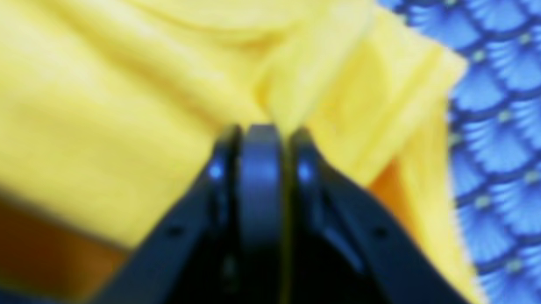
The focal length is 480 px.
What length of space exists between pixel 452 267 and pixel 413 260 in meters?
0.116

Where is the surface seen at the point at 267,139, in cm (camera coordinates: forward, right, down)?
(10.2, 0.0, -0.2)

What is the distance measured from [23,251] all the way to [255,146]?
0.332 ft

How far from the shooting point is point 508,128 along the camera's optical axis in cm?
20.2

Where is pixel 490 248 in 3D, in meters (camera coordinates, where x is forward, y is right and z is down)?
(0.187, 0.088, 0.039)

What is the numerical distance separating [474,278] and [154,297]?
15.1 cm

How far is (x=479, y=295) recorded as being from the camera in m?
0.179

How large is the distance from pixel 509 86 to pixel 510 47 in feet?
0.059

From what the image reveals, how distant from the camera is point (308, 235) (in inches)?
3.58

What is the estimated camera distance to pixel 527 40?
0.704 feet

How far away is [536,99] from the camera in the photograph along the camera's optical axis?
208 mm

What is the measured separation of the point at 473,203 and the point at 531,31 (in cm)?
8.6

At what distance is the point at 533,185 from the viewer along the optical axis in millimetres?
198

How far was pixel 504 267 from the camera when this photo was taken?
0.610 ft

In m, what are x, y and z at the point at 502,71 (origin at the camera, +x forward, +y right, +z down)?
(0.208, 0.100, -0.034)

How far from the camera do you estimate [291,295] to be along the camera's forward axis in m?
0.098

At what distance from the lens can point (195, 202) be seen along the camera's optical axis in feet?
0.302
